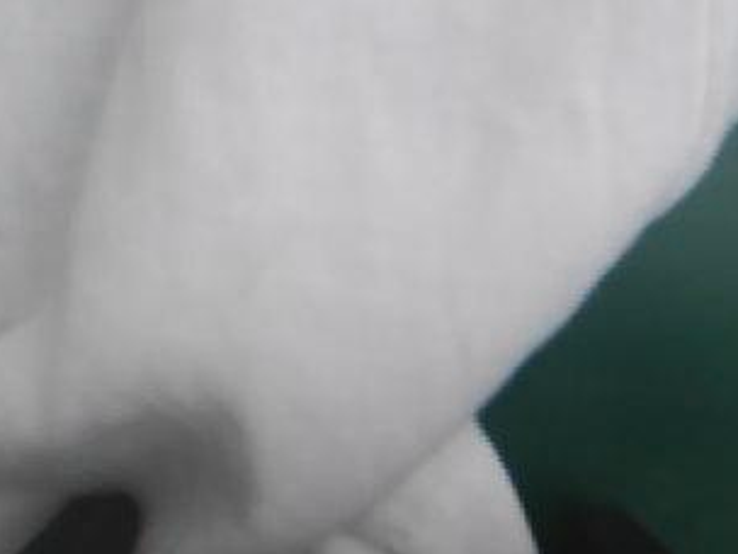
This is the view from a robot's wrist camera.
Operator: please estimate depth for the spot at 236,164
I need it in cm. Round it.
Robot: 11
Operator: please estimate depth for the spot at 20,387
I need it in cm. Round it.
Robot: 11
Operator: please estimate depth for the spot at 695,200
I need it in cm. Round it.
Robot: 12
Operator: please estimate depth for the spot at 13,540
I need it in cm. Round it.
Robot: 12
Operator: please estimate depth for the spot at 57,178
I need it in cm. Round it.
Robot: 11
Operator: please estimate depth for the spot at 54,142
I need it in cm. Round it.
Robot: 11
